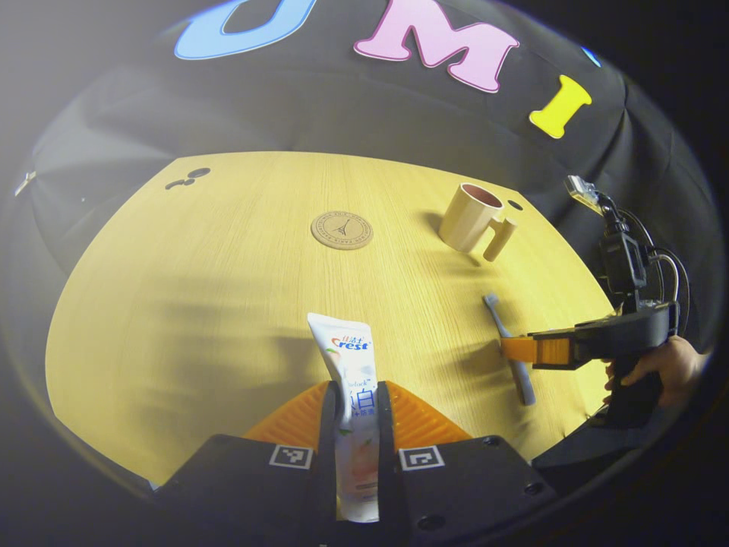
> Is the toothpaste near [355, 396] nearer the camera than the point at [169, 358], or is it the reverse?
That's the toothpaste near [355, 396].
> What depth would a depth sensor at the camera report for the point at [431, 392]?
Close to 215 mm.
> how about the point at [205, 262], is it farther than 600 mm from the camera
no
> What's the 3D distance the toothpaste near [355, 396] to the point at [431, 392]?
Close to 138 mm.
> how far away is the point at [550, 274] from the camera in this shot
Its depth is about 415 mm.
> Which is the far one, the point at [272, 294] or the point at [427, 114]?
The point at [427, 114] is farther.
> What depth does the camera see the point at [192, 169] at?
Approximately 426 mm.
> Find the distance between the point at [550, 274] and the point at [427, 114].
Close to 505 mm.
